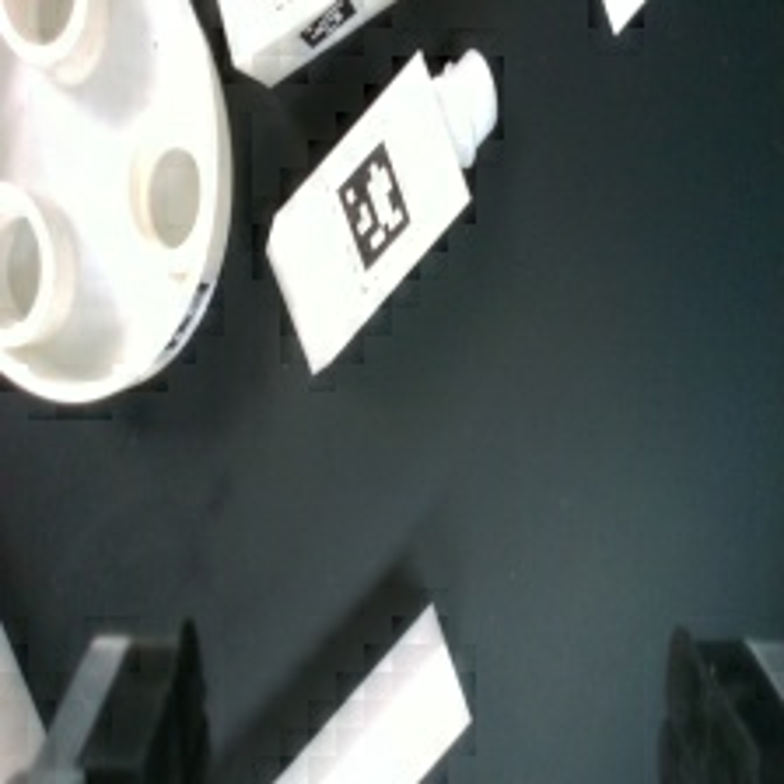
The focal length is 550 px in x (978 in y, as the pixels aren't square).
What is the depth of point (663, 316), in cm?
25.1
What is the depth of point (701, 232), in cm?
25.2
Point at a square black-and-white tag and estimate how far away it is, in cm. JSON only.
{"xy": [372, 204], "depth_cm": 20.2}
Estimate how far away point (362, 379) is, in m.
0.238
